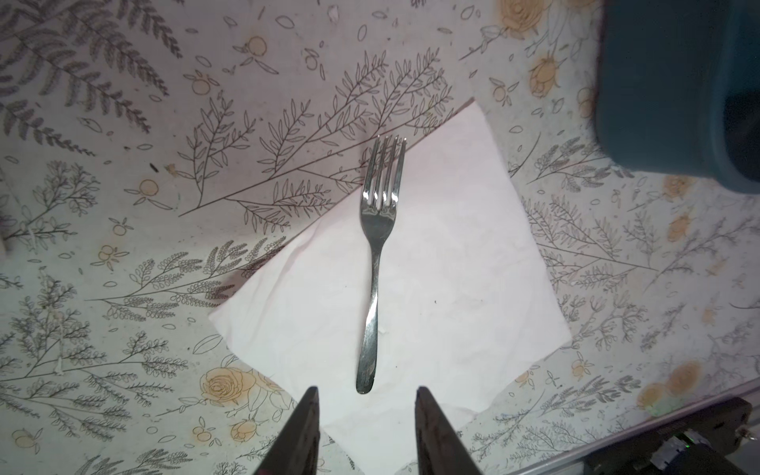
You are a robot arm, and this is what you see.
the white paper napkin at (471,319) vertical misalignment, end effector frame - Down: 4.4 cm.
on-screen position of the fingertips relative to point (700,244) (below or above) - Below.
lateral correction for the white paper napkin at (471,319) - Right.
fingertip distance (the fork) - 10.3 cm.
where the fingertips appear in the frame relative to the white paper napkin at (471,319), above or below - Below.
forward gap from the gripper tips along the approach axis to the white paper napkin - 9.2 cm.
